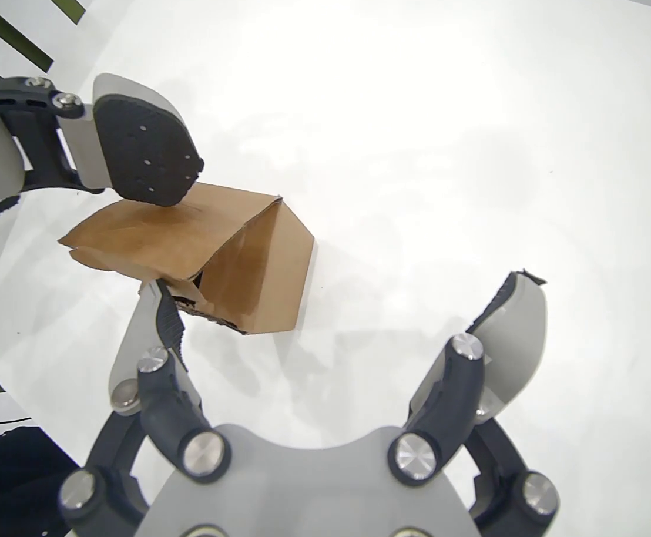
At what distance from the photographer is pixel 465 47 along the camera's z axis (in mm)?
236

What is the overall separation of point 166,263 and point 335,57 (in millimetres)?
266

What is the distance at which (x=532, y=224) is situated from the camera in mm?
203

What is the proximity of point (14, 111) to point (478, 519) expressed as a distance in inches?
7.29

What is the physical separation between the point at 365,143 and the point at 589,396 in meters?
0.250

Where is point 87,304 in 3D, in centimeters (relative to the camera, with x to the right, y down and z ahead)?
(-25.0, 3.8, 27.7)

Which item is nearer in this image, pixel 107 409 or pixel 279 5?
pixel 107 409

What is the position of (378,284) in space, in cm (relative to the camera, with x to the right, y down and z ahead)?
(3.8, 1.2, 22.0)

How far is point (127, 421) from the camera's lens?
0.071m

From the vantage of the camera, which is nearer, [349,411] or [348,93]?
[349,411]

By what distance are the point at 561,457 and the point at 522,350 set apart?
18.7cm

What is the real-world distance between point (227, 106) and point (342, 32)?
0.138 meters

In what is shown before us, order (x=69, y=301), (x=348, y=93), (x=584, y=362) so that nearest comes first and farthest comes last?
(x=584, y=362) → (x=348, y=93) → (x=69, y=301)

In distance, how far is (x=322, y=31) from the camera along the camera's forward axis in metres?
0.269

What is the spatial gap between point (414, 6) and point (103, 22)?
42.8 centimetres

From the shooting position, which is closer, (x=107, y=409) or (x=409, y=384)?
(x=409, y=384)

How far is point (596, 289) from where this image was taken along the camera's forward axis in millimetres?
188

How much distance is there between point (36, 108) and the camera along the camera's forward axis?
0.284 ft

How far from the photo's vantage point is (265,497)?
0.053 meters

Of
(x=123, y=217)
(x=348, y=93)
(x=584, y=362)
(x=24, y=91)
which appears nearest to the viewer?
(x=24, y=91)

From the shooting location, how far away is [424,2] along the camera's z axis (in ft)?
0.825

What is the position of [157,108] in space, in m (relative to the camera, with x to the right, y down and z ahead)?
(-0.063, -0.059, 0.098)

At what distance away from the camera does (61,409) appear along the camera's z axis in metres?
0.264
